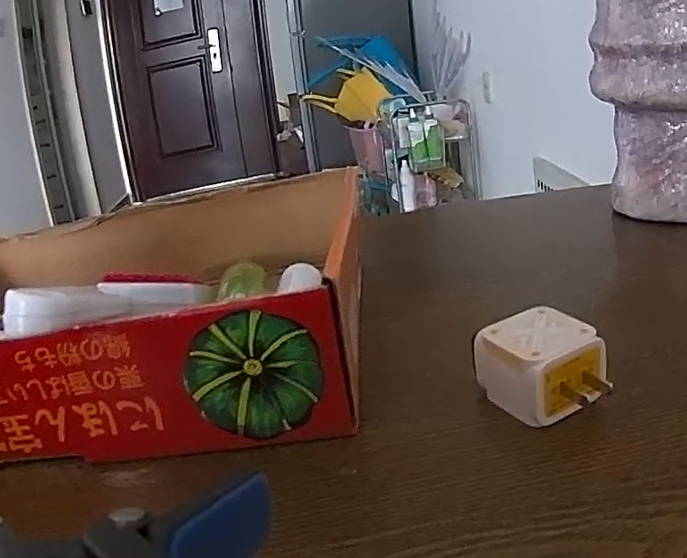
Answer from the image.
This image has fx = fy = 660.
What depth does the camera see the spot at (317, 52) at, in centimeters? around 281.0 cm
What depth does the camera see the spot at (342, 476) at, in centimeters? around 25.3 cm
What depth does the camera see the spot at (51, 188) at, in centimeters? around 345.1 cm
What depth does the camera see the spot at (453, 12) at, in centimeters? around 204.7 cm
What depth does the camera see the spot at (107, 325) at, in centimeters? around 25.8 cm
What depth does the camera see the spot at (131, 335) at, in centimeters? around 25.9 cm
